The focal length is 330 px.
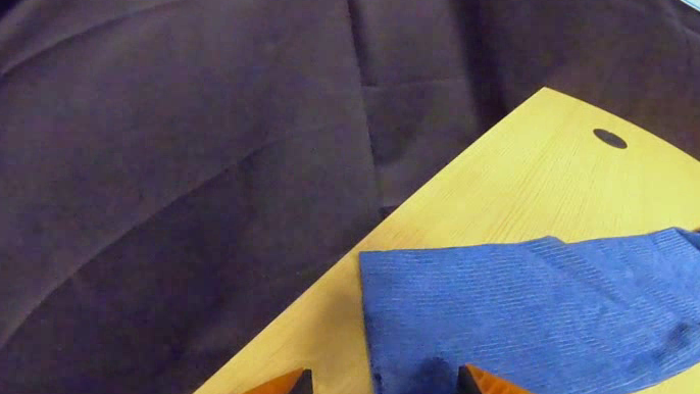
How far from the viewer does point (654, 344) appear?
0.394 feet

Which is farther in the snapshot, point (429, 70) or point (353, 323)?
point (429, 70)

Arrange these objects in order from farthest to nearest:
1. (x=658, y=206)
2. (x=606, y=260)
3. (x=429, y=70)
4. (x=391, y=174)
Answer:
(x=391, y=174) > (x=429, y=70) > (x=658, y=206) > (x=606, y=260)

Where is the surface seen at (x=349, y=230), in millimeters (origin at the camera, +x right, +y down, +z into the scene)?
(-2, 98, 851)

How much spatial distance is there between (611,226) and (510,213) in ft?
0.348

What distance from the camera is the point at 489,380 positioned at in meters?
0.102

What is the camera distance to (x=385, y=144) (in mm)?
766

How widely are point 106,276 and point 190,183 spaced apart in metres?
0.231

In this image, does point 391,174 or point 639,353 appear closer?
point 639,353

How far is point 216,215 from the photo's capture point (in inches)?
22.04

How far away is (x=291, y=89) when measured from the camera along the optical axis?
56.2cm

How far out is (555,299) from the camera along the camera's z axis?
6.35 inches

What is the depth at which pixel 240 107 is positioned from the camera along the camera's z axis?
51.0 centimetres

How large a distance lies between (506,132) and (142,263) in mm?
595

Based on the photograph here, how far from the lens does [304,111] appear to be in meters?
0.604

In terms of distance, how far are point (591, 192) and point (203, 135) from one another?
20.93 inches

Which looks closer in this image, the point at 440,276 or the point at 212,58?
the point at 440,276

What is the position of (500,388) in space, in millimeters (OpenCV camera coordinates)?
(57, 80, 94)

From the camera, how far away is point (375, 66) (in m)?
0.640

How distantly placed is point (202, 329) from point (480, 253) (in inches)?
25.75

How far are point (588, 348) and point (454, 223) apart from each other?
0.133 m

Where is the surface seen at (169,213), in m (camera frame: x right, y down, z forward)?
(-0.302, 0.017, 0.490)

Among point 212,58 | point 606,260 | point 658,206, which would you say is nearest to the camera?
point 606,260
